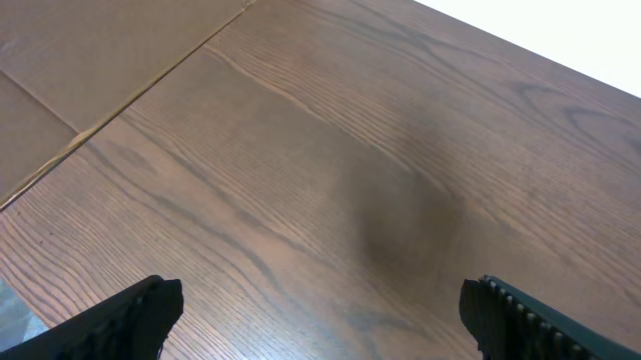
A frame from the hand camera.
Prompt: Camera-to-point at 534,209 range?
Response: roughly 46.0 cm

Prompt: Camera-to-point at 329,168 range?
Response: roughly 49.1 cm

Prompt: Camera-to-point at 614,340 range?
Response: roughly 38.8 cm

Prompt: Camera-to-point at 558,330 range?
Response: roughly 6.4 cm

